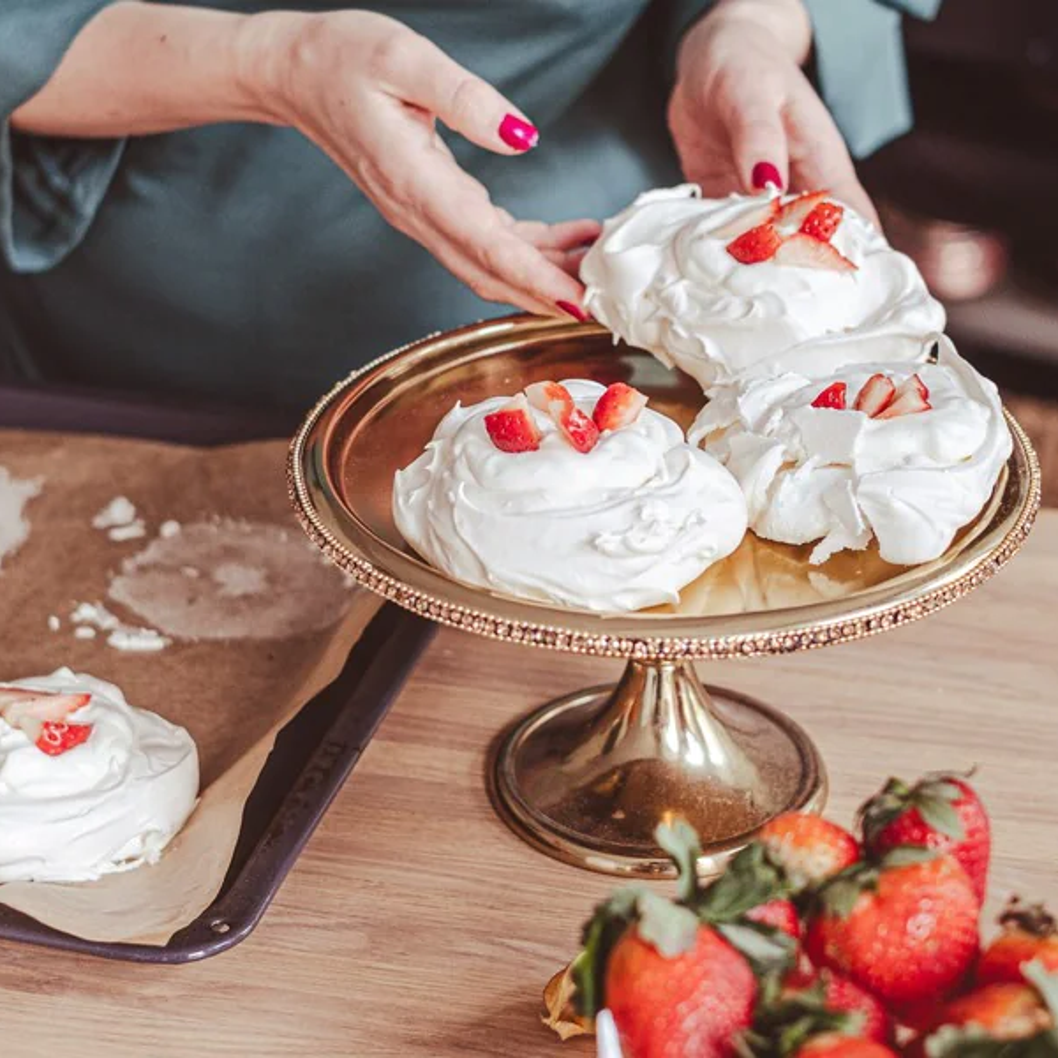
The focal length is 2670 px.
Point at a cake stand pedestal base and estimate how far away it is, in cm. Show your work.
Position in the image: (651, 771)
Edges: (489, 782), (820, 757)
Span in the image = sqrt((820 - 489)^2 + (782 - 757)^2) = 332 px
Actual span: about 9.3 cm
Depth = focal length * actual span / span in the image = 2670 * 9.3 / 332 = 74.8 cm
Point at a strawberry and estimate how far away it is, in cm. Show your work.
Position in the image: (898, 926)
Edges: (806, 942), (979, 912)
Span in the image = sqrt((979 - 806)^2 + (942 - 912)^2) = 176 px
Actual span: about 3.8 cm
Depth = focal length * actual span / span in the image = 2670 * 3.8 / 176 = 57.6 cm
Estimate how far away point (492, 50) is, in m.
0.92
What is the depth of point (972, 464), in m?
0.70
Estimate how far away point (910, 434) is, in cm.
70.3
